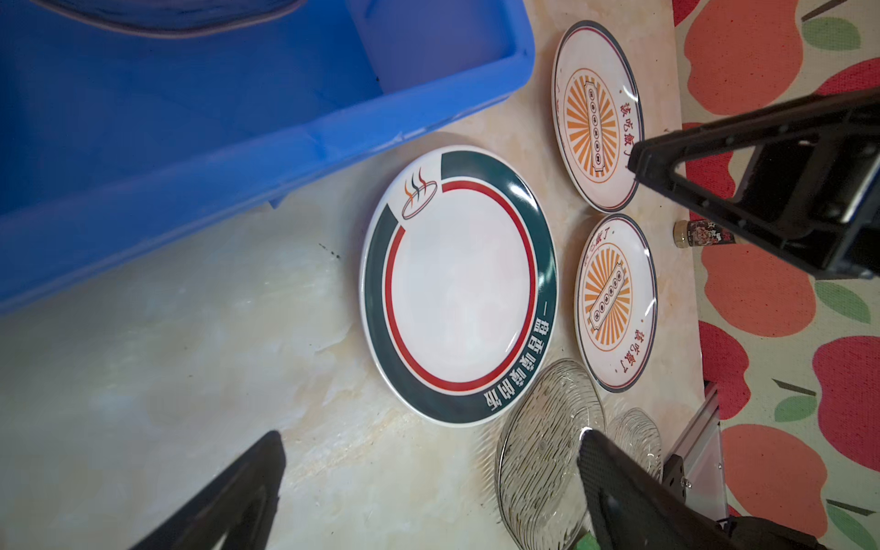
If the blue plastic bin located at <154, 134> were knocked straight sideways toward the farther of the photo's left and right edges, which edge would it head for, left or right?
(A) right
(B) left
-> A
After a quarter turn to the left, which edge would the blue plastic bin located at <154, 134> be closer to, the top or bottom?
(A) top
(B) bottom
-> B
